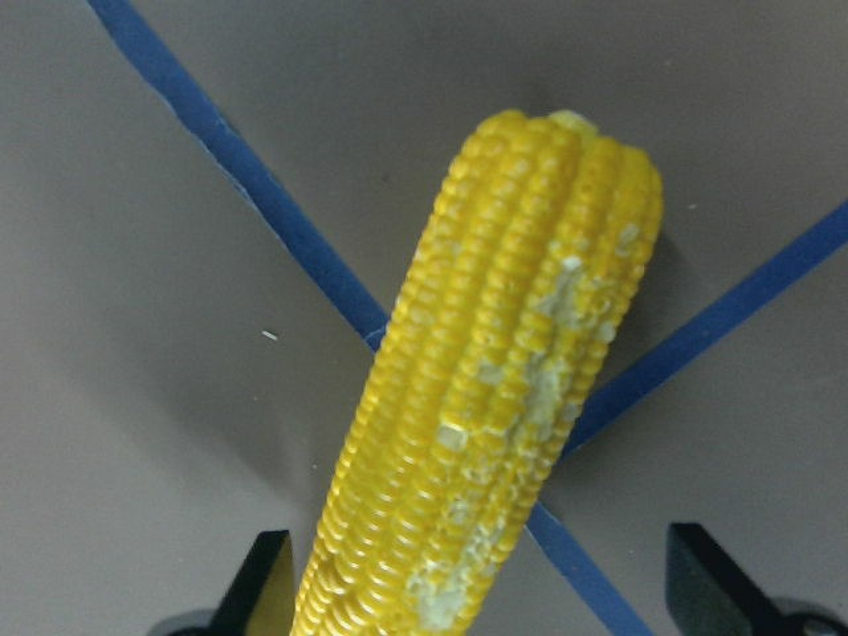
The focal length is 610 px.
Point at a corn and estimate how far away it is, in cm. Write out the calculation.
Pixel: (537, 244)
Edge pixels: (378, 352), (570, 429)
Apparent size = sqrt((570 - 378)^2 + (429 - 352)^2) = 207 px
Actual size ≈ 4.7 cm
Depth = focal length * actual size / apparent size = 610 * 4.7 / 207 = 13.9 cm
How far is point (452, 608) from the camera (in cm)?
14.1
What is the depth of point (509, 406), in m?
0.130
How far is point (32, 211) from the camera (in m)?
0.170
